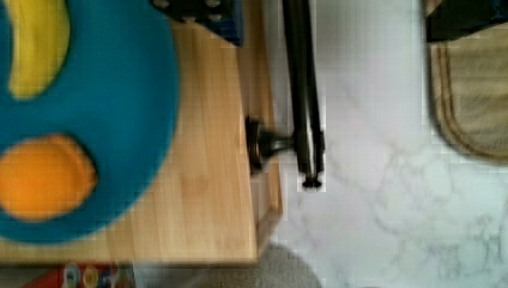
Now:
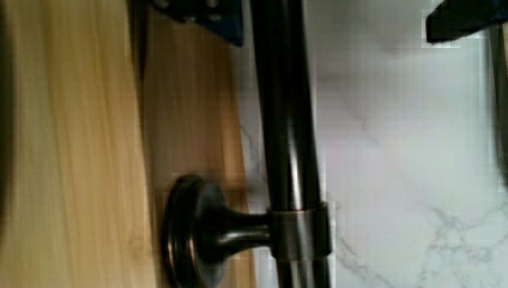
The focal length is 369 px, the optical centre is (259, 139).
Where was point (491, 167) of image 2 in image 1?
[424, 118]
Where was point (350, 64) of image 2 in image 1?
[341, 55]
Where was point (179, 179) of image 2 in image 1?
[247, 117]
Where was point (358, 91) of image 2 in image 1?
[346, 72]
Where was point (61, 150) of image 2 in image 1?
[203, 99]
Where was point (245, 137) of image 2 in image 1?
[274, 100]
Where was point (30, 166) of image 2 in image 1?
[188, 106]
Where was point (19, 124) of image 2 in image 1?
[182, 87]
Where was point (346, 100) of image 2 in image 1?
[338, 77]
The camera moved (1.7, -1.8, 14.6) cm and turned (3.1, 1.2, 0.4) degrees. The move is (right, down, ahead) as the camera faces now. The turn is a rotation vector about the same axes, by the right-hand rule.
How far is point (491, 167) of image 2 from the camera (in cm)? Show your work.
In image 1: (424, 118)
Lens distortion: small
Corrected for the turn = (424, 118) rotated by (-3.1, -1.2, -0.4) degrees = (414, 137)
Shift in x = 414 - 491 = -77 px
Pixels from centre = 414 - 259 = 155 px
Depth = (focal length · move right - pixels from centre · move ahead) / shift = (369 · 1.7 - 155 · 14.6) / (-77) = (627.3 - 2263) / (-77) = -1635.7 / (-77) = 21.2 cm
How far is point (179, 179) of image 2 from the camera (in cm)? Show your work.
In image 1: (247, 117)
Lens distortion: small
Corrected for the turn = (247, 117) rotated by (-3.1, -1.2, -0.4) degrees = (239, 137)
Shift in x = 239 - 179 = 60 px
Pixels from centre = 239 - 259 = -20 px
Depth = (focal length · move right - pixels from centre · move ahead) / shift = (369 · 1.7 - (-20) · 14.6) / 60 = (627.3 - (-292)) / 60 = 919.3 / 60 = 15.3 cm
